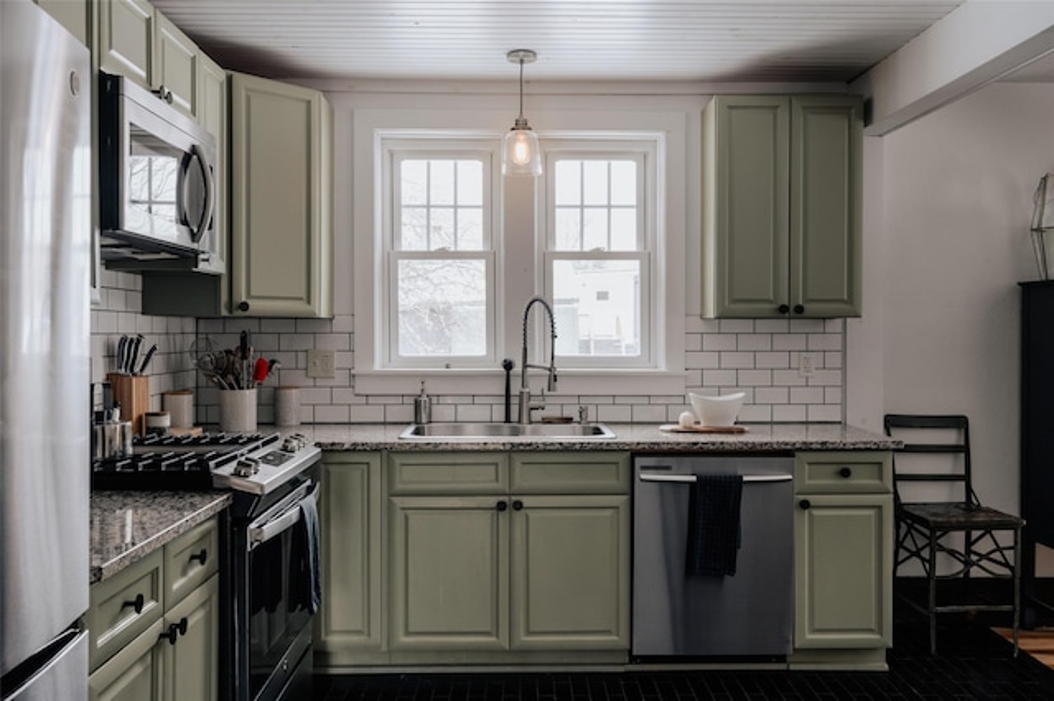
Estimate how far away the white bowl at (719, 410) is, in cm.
352.5
